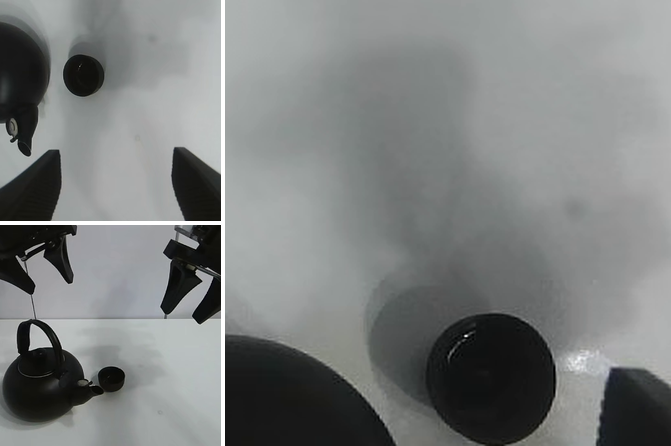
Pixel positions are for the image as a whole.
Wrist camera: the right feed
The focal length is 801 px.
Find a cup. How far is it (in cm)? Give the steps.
Position in the image: (493, 378)
Opposite edges: (445, 330), (540, 425)
Span in pixels = √((540 − 445)² + (425 − 330)²) = 134 px
Real span ≈ 5.8 cm
Distance = focal length × real span / span in pixels = 801 × 5.8 / 134 = 34.7 cm
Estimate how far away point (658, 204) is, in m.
0.41
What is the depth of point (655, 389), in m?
0.11
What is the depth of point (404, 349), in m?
0.36
